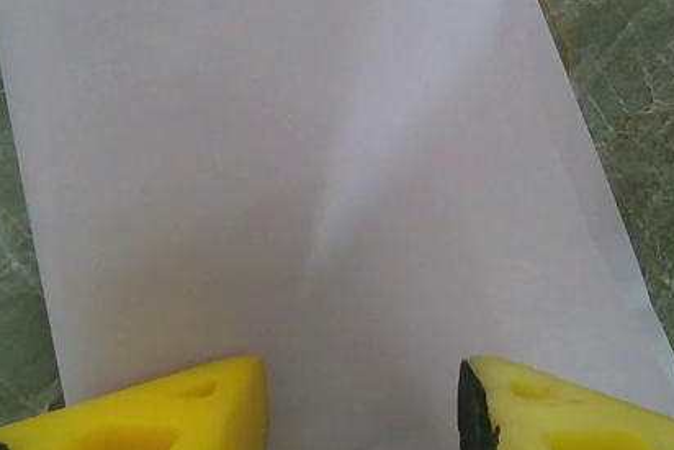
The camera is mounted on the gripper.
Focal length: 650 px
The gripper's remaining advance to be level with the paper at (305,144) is 2.5cm.
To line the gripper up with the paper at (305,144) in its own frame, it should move 0.8cm left and 2.8cm up.
